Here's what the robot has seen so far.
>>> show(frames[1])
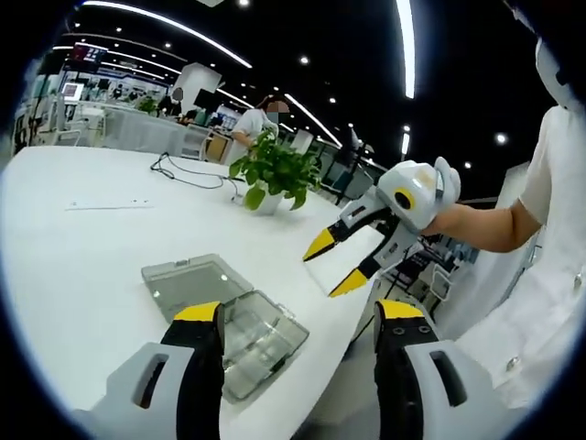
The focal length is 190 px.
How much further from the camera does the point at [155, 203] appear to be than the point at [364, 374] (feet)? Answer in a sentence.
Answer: The depth of the point at [155, 203] exceeds that of the point at [364, 374] by 0.7ft.
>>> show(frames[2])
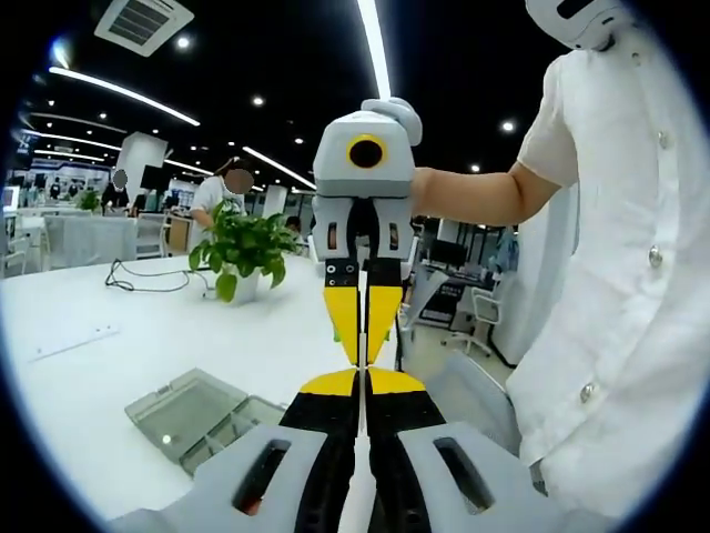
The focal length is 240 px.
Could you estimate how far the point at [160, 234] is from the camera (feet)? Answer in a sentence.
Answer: The photo places the point at [160, 234] at a depth of 6.8ft.
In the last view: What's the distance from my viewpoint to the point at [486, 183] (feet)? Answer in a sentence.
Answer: The photo places the point at [486, 183] at a depth of 0.9ft.
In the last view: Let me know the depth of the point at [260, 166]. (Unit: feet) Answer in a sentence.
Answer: The point at [260, 166] appears at a camera distance of 15.6ft.
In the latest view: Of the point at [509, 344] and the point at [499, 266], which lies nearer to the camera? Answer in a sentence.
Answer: Depth-wise, of the point at [509, 344] and the point at [499, 266], the nearer is the point at [509, 344].
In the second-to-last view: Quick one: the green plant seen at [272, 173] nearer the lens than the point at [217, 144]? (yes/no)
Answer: Yes
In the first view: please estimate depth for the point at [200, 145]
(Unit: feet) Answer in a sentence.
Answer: From the lens, the point at [200, 145] is about 8.6ft away.
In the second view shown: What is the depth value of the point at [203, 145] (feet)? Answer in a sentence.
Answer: The point at [203, 145] sits 13.0ft from the camera.
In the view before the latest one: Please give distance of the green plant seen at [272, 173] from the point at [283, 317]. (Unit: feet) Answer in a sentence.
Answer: Going straight from the green plant seen at [272, 173] to the point at [283, 317] covers 1.7ft.
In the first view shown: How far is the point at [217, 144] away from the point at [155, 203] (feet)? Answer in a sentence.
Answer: Taking depth into account, the point at [217, 144] and the point at [155, 203] are 14.4ft apart.
